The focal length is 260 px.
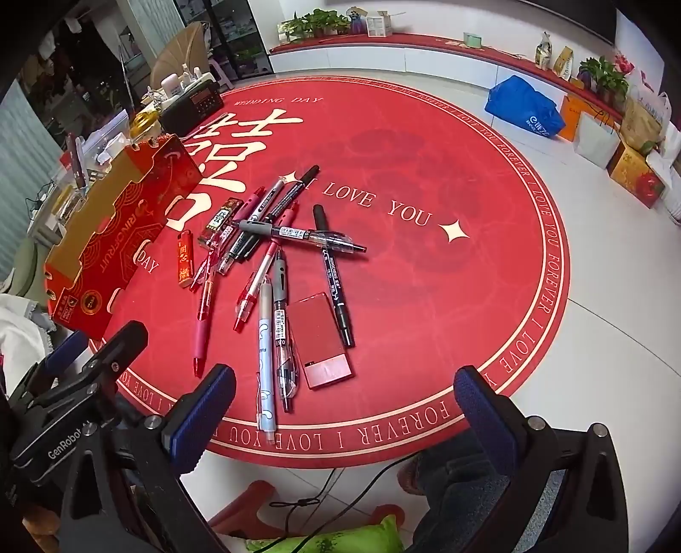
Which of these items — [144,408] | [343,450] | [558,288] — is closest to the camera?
[343,450]

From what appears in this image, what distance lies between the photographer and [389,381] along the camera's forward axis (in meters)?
0.189

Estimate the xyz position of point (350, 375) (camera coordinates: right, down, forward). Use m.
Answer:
(0.006, 0.064, 0.191)

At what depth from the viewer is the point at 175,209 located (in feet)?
1.018

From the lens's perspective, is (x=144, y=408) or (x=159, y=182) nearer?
(x=144, y=408)

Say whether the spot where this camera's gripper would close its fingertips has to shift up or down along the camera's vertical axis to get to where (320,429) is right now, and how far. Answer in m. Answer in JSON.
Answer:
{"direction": "down", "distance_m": 0.066}

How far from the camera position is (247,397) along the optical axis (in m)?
0.190

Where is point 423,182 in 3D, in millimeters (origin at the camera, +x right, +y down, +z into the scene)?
(103, -140, 306)

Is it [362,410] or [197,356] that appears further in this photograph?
[197,356]

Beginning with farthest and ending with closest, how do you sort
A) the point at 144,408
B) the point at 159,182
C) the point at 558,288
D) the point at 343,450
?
1. the point at 159,182
2. the point at 558,288
3. the point at 144,408
4. the point at 343,450

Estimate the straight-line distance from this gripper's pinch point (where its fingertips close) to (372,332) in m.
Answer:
0.085

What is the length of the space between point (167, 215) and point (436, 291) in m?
0.358

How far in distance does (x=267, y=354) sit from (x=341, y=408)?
73 millimetres

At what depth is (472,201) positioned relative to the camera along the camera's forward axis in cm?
28.5

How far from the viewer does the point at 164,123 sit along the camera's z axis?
398mm

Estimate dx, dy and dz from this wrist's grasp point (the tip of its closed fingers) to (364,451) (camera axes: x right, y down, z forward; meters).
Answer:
(0.014, 0.078, 0.033)

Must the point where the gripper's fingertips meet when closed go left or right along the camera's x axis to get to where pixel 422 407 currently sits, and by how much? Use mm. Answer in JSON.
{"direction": "right", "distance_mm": 58}

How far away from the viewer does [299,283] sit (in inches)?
9.62

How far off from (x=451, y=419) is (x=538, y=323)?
125 mm

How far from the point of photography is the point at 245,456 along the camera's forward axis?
164 millimetres

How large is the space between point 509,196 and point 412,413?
0.984ft

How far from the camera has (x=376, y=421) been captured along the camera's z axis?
0.569ft

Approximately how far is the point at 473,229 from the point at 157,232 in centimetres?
40.7

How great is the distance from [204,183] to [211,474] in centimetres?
72.5

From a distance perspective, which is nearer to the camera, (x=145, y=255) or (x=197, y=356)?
(x=197, y=356)

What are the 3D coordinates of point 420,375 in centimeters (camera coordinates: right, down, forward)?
(5.9, 6.5, 18.8)

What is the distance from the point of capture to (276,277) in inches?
9.45
